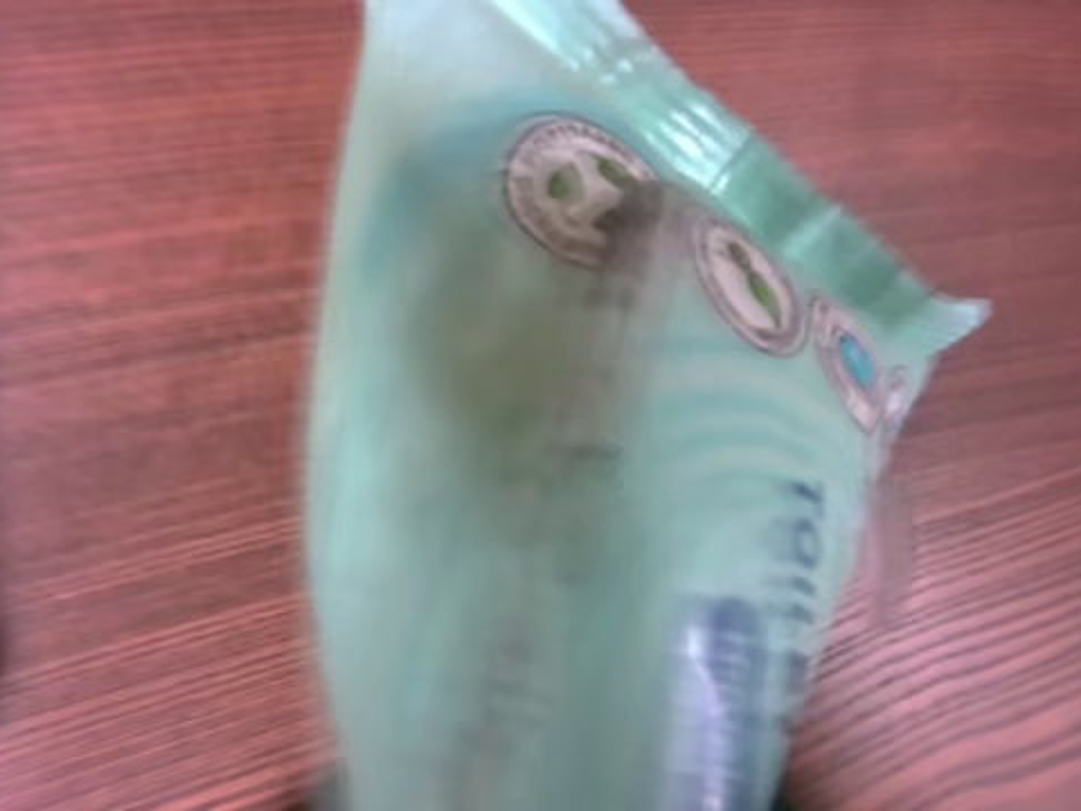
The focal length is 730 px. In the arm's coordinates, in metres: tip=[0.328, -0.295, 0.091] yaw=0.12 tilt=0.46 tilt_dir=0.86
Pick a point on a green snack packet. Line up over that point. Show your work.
Green snack packet: pixel (629, 345)
Where the gripper would land: (417, 482)
Gap right in the image ≈ 0.057 m
Gap up in the image ≈ 0.034 m
Image right, in the arm's axes = (cos(yaw), sin(yaw)) = (cos(0.12), sin(0.12)) = (0.993, 0.120)
Image up, in the arm's axes = (-sin(yaw), cos(yaw)) = (-0.120, 0.993)
Move = gap right · image right + gap up · image up = 0.057 · (0.993, 0.120) + 0.034 · (-0.120, 0.993) = (0.053, 0.041) m
Goal = tip + move = (0.328, -0.295) + (0.053, 0.041) = (0.381, -0.254) m
Length of the move = √(0.053² + 0.041²) = 0.067 m
Lined up before the move (within 0.02 m)? 0.067 ≥ 0.02, so no
